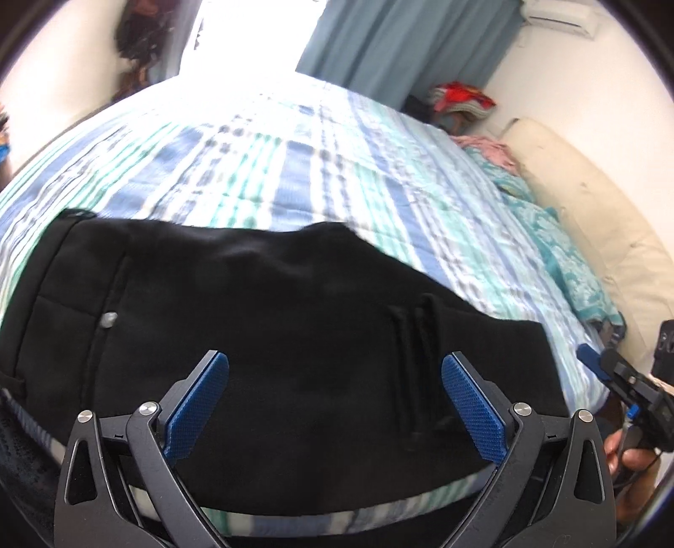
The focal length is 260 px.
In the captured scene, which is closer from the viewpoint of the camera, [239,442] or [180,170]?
[239,442]

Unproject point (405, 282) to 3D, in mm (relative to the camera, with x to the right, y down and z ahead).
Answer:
(74, 3, 267)

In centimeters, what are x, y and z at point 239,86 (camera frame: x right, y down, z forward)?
(-31.6, -64.1, 64.7)

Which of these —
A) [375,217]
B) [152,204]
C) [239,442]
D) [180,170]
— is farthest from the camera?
[375,217]

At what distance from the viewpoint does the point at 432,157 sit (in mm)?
924

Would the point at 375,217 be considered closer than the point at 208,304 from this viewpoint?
No

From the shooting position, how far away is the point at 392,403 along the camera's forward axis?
0.594 ft

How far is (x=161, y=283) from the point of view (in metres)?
0.162

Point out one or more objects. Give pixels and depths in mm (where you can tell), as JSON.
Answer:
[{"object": "striped bed", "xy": [253, 160], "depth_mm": 364}, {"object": "teal blanket", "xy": [560, 253]}, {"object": "black pants", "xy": [274, 337], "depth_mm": 177}, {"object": "cream pillow", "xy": [590, 211]}]

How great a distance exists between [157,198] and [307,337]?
23.8cm

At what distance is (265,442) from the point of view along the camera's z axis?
0.130 meters

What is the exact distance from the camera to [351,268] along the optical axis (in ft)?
0.818

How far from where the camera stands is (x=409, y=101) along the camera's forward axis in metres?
1.920

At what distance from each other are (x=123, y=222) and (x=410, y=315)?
0.907 feet

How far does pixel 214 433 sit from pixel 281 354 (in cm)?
7.2

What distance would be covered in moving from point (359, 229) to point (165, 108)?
0.519 meters

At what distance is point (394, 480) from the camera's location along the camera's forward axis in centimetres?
14.1

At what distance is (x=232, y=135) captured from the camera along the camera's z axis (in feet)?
1.304
